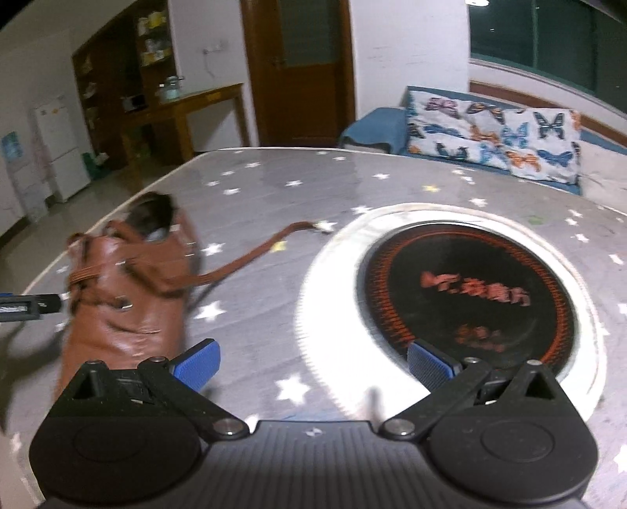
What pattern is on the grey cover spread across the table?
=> It is patterned with scattered stars, mostly white.
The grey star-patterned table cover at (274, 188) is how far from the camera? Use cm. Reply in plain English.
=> The depth is 42.0 centimeters.
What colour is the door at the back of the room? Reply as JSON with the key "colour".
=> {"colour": "brown"}
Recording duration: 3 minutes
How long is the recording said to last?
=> 3 minutes
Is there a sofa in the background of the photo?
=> Yes, there is.
